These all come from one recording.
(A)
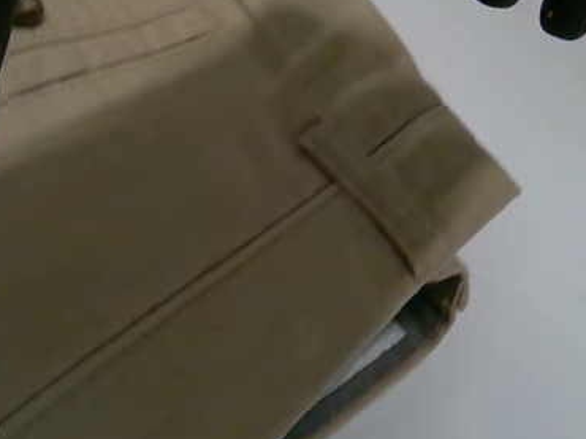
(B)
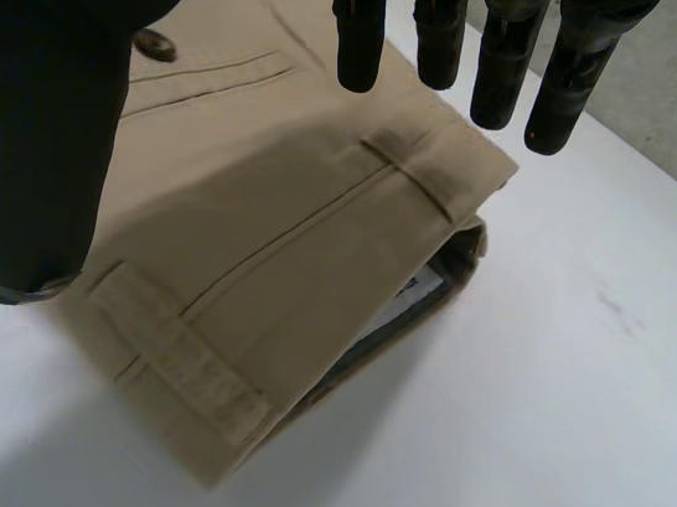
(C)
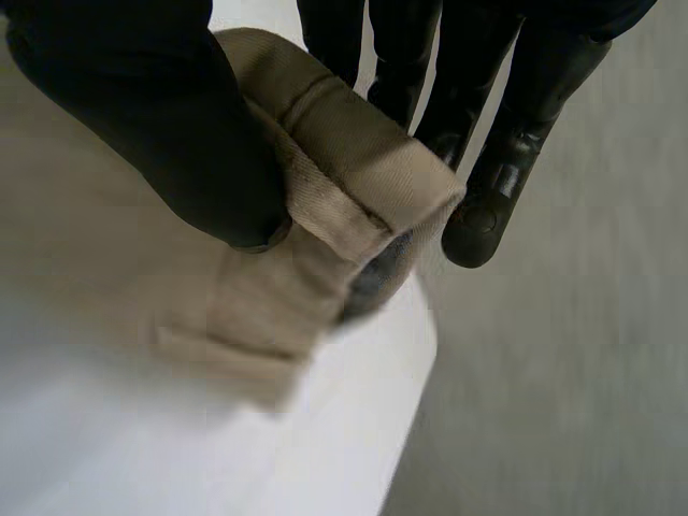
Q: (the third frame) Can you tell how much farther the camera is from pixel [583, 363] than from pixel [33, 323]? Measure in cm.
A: Around 45.4 centimetres.
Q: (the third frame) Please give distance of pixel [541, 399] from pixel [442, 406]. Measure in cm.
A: Around 16.5 centimetres.
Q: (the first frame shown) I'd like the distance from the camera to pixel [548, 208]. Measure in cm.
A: Around 31.7 centimetres.
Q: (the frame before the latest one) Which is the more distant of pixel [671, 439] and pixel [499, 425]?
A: Pixel [671, 439].
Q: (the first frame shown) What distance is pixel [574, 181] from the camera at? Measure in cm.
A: Around 34.9 centimetres.
